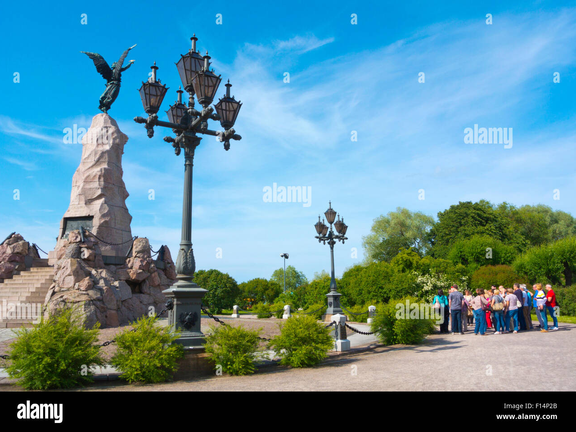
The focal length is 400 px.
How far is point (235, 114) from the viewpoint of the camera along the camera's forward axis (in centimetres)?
922

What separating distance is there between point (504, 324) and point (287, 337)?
965cm

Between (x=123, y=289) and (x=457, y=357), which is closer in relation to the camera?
(x=457, y=357)

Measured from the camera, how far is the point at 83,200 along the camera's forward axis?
20726mm

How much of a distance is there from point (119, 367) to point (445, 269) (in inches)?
1139

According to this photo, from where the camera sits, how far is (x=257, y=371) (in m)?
8.85

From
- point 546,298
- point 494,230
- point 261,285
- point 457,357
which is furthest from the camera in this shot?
point 261,285

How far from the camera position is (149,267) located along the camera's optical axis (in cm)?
1841

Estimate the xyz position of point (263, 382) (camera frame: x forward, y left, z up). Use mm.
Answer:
(7471, 463, -3086)

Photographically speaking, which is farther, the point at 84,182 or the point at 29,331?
the point at 84,182

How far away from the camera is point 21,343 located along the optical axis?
6931mm

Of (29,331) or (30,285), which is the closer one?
(29,331)

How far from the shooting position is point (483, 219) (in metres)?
45.0

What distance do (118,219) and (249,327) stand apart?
10.1m

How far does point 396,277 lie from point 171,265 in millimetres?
14068

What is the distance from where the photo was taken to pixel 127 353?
7.59 meters

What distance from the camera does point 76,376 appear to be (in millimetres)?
7194

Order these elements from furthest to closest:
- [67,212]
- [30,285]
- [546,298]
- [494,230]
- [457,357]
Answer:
1. [494,230]
2. [67,212]
3. [30,285]
4. [546,298]
5. [457,357]

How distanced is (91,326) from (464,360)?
11729mm

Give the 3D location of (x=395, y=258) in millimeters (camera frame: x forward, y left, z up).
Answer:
(35553, -9441, -3783)

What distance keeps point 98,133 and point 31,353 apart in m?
17.3

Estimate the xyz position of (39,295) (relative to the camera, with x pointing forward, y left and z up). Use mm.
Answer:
(16523, 10171, -3255)

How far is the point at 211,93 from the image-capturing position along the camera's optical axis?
857 centimetres
